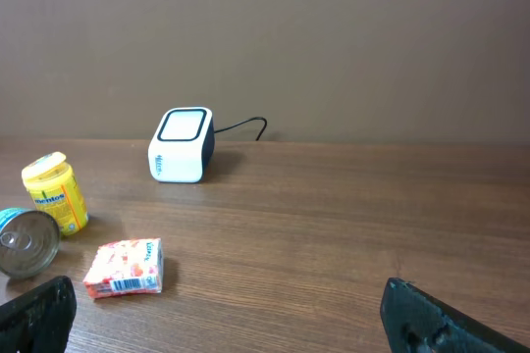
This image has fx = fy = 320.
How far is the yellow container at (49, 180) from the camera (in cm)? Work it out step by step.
True size ~ 10.3 cm
Edges: (39, 158), (75, 231)
Size in pixels = sqrt((75 - 39)**2 + (231 - 158)**2) = 81 px
Distance = focal length * true size / size in pixels = 320 * 10.3 / 81 = 40.7 cm
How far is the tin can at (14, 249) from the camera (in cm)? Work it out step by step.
True size ~ 6.9 cm
Edges: (3, 272), (34, 210)
Size in pixels = sqrt((34 - 3)**2 + (272 - 210)**2) = 69 px
Distance = focal length * true size / size in pixels = 320 * 6.9 / 69 = 32.0 cm
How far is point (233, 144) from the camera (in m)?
0.632
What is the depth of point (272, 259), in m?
0.348
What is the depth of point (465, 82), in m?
0.507
